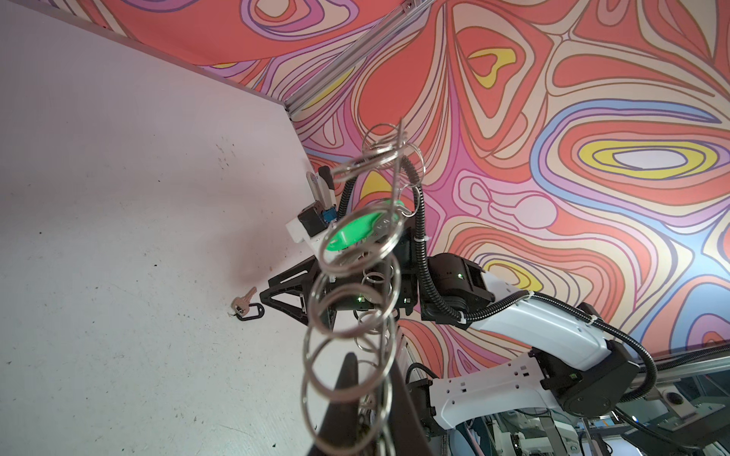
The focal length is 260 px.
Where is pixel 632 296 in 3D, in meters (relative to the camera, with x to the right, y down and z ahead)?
(0.644, 0.166, 0.620)

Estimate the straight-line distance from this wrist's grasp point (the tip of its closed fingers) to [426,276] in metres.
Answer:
0.221

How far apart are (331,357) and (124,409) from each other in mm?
317

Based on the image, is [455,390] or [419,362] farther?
[419,362]

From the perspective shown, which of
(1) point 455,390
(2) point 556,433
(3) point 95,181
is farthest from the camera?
(2) point 556,433

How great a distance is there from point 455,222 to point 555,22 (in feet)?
1.579

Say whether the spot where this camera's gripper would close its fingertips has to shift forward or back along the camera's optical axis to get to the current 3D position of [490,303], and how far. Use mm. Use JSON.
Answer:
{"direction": "forward", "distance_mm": 224}

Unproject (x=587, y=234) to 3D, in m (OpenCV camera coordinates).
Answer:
(0.535, 0.023, 0.621)

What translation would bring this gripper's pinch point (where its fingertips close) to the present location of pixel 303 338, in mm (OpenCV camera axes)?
(-115, 141, 365)

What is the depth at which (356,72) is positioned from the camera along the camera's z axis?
748mm

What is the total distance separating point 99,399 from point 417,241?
1.083 feet

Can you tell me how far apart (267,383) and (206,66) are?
589mm

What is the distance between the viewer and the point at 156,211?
0.332m

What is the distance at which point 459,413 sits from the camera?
0.435m

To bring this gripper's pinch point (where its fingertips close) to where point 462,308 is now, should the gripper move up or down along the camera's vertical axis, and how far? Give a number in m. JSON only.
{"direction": "down", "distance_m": 0.044}

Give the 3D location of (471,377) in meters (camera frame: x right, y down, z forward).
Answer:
(0.181, 0.251, 0.445)

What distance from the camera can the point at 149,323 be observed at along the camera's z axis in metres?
0.280

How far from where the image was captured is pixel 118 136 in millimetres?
329

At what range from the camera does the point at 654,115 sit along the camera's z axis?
1.788ft

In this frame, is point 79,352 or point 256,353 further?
point 256,353

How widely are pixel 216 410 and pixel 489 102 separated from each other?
77.7cm

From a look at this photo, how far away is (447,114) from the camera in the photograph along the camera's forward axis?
682 millimetres

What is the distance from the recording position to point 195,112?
0.455 m

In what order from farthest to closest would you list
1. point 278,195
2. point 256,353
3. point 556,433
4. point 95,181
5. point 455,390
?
point 556,433, point 278,195, point 455,390, point 256,353, point 95,181

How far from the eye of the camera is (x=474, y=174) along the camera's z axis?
0.682 m

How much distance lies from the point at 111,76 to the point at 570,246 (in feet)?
3.080

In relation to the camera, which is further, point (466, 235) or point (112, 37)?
point (466, 235)
